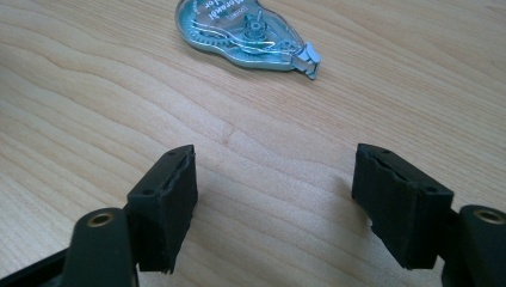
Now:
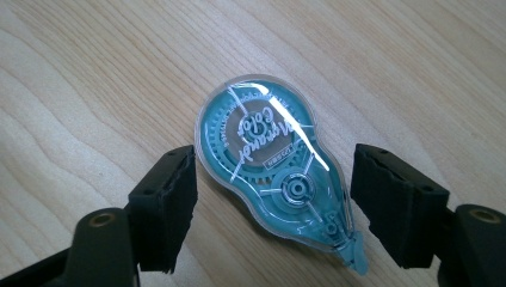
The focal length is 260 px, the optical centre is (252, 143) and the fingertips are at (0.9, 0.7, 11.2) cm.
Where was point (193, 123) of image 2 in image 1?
[173, 27]
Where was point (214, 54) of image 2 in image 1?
out of view
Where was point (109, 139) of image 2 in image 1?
[110, 48]
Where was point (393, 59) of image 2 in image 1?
out of view
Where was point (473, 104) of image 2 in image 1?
out of view
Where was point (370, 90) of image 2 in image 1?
out of view
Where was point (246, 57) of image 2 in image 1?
out of view
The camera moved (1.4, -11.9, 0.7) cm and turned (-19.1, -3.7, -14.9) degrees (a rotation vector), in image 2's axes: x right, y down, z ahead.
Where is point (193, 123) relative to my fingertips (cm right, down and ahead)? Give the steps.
In image 1: (173, 27)
Lens distortion: small
With the camera's turn undone = (173, 27) rotated by (19.1, 3.7, 14.9) degrees = (226, -117)
Disparity in y = -117 − 123 = -240 px
Pixels from centre = -117 − 143 = -260 px
Depth = (focal length × move down − pixels from centre × move ahead) ÷ disparity = (260 × (-11.9) − (-260) × 0.7) ÷ (-240) = (-3094 − (-182)) ÷ (-240) = -2912 ÷ (-240) = 12.1 cm
Right of the camera = (x − centre x) × depth ÷ focal length = (193 − 252) × 12.1 ÷ 260 = -2.7 cm
Down from the camera = (y − centre y) × depth ÷ focal length = (123 − 143) × 12.1 ÷ 260 = -0.9 cm
Offset = (right, down, depth) − fingertips = (-2.7, -0.9, 12.1) − (0.9, 0.7, 11.2) = (-3.6, -1.6, 0.9) cm
If I closed now, would that point be between the fingertips? maybe
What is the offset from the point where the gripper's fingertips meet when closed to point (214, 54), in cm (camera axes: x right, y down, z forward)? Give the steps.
In image 1: out of view, so can't triangulate
Depth ≈ 12.9 cm
Right of the camera = (x − centre x) × depth ÷ focal length = (214 − 252) × 12.9 ÷ 260 = -1.9 cm
Down from the camera = (y − centre y) × depth ÷ focal length = (54 − 143) × 12.9 ÷ 260 = -4.4 cm
Offset = (right, down, depth) − fingertips = (-1.9, -4.4, 12.9) − (0.9, 0.7, 11.2) = (-2.8, -5.1, 1.7) cm
If I closed now, would that point be between the fingertips? no
